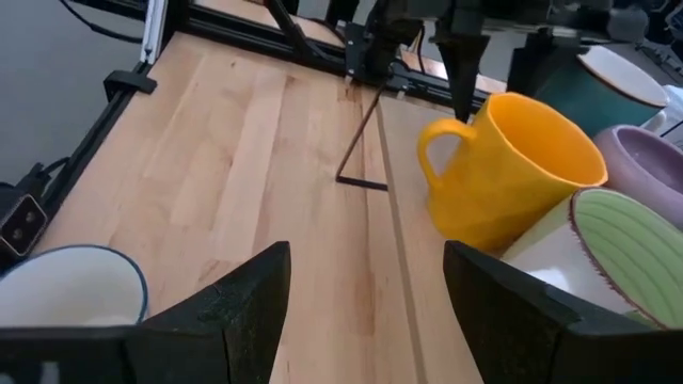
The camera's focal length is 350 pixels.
What offset, measured in the gripper's frame, separates the fingertips from the green mug at (599, 90) (inches)? Use a full sentence.
Measured from the fingertips in the gripper frame, the green mug at (599, 90) lies 7.8 inches to the right, 1.5 inches up and 7.6 inches forward.

How far must you still advance to be level with the lavender mug at (634, 177) (inches)? Use a full sentence.
The lavender mug at (634, 177) lies ahead of the gripper tips, along the gripper axis, by 4.7 inches.

how much left or right till im lined up with the lavender mug at (634, 177)
Give it in inches. Use a full sentence.
Relative to the jaws, the side-to-side position of the lavender mug at (634, 177) is 7.2 inches to the right.

